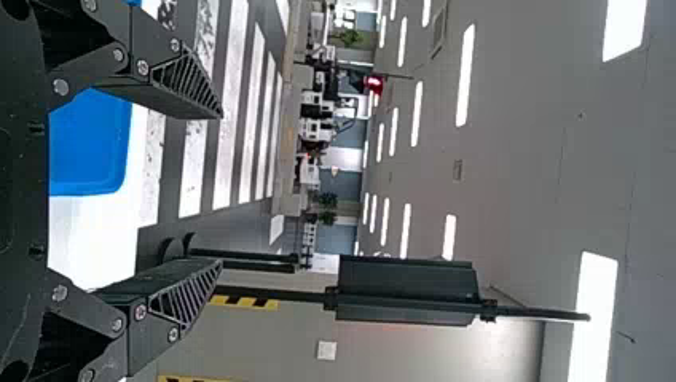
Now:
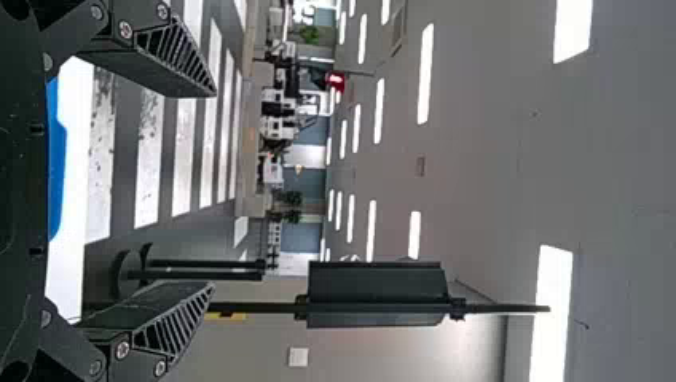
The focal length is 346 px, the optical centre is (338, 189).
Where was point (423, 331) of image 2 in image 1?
[453, 334]
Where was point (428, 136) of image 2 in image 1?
[466, 138]
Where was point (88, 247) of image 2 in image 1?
[140, 231]
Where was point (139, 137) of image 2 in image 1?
[186, 133]
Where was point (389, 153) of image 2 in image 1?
[426, 156]
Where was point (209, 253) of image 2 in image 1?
[246, 248]
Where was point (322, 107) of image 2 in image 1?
[360, 110]
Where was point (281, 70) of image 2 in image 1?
[320, 73]
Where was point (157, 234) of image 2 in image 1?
[198, 225]
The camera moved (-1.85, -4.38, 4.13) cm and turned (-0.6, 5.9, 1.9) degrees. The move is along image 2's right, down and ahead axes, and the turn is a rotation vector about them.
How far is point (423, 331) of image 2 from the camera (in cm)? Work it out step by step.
Match in image 1: (453, 334)
Lens distortion: small
Corrected for the turn = (453, 334) rotated by (0.6, -5.9, -1.9) degrees = (419, 323)
Disparity in y = 323 - 331 = -8 px, too small to triangulate
Depth ~ 242.9 cm
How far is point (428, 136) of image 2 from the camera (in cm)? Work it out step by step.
Match in image 1: (466, 138)
Lens distortion: small
Corrected for the turn = (466, 138) rotated by (0.6, -5.9, -1.9) degrees = (425, 132)
Disparity in y = 132 - 136 = -4 px, too small to triangulate
Depth ~ 424.6 cm
